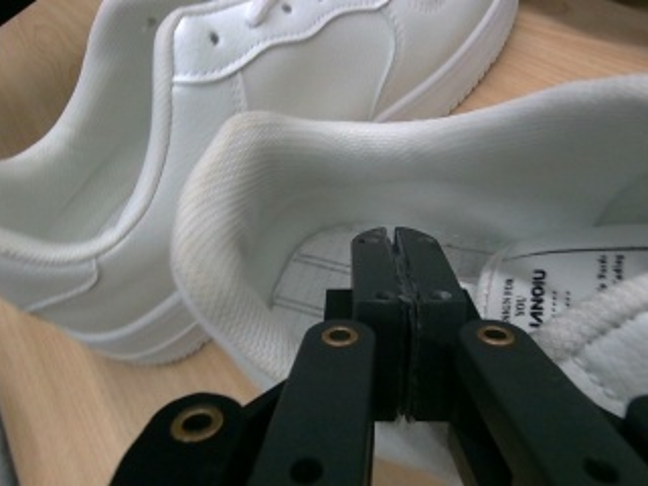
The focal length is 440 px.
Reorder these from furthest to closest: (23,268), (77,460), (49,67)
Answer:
(49,67)
(77,460)
(23,268)

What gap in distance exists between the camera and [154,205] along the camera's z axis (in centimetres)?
14.7

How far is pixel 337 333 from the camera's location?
0.073m

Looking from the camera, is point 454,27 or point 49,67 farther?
point 49,67

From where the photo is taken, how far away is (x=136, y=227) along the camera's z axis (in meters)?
0.147

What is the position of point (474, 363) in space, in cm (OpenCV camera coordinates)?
(2.2, 1.7, 6.2)

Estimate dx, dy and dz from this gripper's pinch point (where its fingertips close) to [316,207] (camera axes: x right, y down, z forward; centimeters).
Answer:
(-1.9, -1.7, 1.8)

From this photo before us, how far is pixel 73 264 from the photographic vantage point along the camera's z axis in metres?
0.142

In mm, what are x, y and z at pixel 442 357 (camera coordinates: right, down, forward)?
(21, 20, 75)

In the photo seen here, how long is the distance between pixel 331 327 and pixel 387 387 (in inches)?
0.64

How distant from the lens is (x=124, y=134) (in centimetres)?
19.5

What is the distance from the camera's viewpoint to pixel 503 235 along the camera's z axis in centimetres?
13.1

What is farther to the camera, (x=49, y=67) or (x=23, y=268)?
(x=49, y=67)

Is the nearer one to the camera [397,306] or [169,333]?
[397,306]

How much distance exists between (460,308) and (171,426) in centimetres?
4.8

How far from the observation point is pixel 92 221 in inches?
8.12

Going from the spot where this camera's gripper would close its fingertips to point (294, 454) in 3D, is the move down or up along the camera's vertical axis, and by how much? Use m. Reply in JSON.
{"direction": "down", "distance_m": 0.017}

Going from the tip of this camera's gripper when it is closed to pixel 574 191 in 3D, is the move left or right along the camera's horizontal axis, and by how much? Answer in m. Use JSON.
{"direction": "right", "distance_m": 0.049}

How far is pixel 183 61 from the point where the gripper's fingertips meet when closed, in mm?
88

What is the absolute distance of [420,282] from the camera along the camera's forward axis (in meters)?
0.080

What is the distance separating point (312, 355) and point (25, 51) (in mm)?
451

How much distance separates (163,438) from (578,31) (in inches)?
10.11

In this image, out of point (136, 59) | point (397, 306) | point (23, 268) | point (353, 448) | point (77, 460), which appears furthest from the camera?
point (77, 460)

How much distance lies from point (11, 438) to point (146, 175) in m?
0.157

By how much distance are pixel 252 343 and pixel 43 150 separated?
0.471ft

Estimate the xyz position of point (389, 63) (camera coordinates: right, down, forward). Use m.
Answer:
(0.027, -0.073, 0.177)

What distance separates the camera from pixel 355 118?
18.4 centimetres
